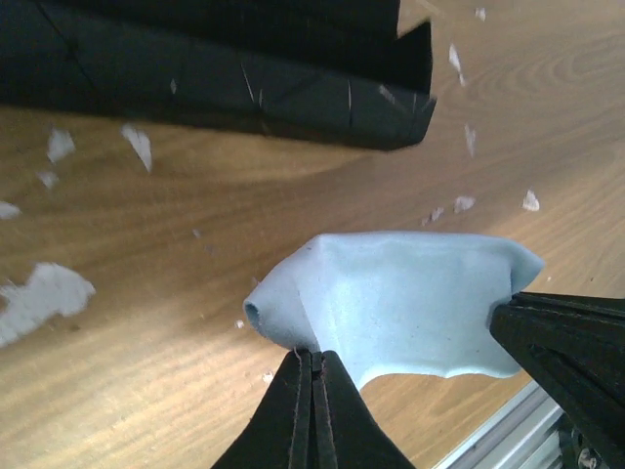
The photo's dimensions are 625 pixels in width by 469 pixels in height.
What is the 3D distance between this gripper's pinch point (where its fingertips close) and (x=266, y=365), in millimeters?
74

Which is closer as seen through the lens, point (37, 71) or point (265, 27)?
point (37, 71)

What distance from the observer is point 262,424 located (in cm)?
6.0

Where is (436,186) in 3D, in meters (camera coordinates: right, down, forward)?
(0.067, -0.028, 0.206)

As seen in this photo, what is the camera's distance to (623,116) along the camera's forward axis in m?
0.307

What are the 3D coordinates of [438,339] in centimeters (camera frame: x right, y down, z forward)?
(5.0, 3.9, 14.9)

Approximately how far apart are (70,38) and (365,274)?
110mm

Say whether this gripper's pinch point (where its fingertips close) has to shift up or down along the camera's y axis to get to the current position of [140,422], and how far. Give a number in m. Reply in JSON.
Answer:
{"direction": "down", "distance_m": 0.033}

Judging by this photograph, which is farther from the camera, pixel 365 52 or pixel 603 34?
pixel 603 34

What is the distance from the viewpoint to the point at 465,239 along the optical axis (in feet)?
0.448

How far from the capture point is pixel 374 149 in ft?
0.578

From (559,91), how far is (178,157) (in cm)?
25.8

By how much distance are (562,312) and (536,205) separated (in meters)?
0.155

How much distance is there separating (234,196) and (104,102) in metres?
0.056

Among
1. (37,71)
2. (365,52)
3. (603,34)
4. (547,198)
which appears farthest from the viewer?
(603,34)

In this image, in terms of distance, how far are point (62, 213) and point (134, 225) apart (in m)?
0.022

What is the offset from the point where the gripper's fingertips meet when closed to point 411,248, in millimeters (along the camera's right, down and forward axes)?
(35, -31, 42)

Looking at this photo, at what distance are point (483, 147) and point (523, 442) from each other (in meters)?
0.210

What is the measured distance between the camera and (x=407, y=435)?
0.208 meters

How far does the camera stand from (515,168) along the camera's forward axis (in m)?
0.240

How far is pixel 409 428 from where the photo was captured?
8.22 inches

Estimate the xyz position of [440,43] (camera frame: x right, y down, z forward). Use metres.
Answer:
(0.069, -0.103, 0.201)

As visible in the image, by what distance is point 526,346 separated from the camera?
0.130 m

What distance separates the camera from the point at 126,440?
0.451ft

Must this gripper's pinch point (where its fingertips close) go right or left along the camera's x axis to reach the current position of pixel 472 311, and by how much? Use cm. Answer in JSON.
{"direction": "right", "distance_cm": 5.9}

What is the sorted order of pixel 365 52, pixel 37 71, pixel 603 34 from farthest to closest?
pixel 603 34 → pixel 365 52 → pixel 37 71

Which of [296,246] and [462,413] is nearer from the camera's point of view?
[296,246]
